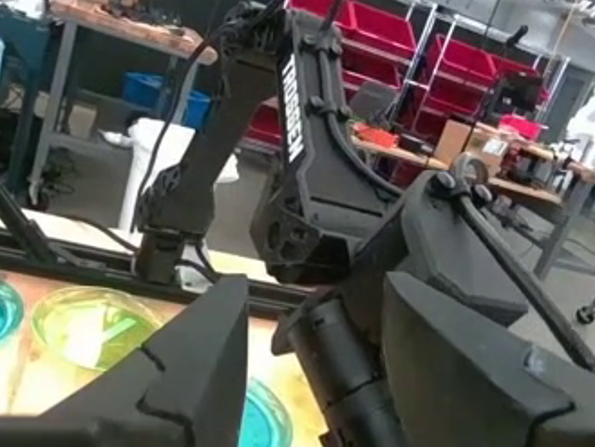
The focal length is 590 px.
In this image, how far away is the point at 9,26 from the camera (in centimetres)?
230.8

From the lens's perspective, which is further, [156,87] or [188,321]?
[156,87]

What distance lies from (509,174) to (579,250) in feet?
4.00

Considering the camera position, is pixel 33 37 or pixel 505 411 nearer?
pixel 505 411

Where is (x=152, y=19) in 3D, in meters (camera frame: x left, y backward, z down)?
(0.730, -2.864, -1.028)

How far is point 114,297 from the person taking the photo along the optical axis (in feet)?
2.28

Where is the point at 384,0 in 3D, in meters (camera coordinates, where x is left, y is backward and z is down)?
(-0.674, -4.586, -1.747)

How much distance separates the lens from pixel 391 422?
0.935 ft

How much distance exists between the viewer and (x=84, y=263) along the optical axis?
702 millimetres

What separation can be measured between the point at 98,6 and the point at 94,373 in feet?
8.24

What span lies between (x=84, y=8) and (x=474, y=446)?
273.5 cm

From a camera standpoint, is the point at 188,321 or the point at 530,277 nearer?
the point at 188,321

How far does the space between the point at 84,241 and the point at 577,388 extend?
30.55 inches

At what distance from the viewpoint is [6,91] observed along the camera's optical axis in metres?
2.63

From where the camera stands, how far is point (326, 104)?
1.322 feet

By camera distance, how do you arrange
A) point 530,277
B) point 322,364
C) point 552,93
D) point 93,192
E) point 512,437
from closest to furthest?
1. point 512,437
2. point 530,277
3. point 322,364
4. point 93,192
5. point 552,93

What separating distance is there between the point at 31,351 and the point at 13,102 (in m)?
2.63

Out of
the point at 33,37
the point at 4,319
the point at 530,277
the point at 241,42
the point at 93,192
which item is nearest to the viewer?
the point at 530,277

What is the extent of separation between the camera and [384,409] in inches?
11.32

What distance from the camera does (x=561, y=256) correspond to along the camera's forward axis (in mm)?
3816

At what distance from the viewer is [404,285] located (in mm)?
102

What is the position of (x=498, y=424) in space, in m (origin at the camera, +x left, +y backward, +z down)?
(-0.022, -0.068, 0.022)

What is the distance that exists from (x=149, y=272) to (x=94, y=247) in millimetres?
92
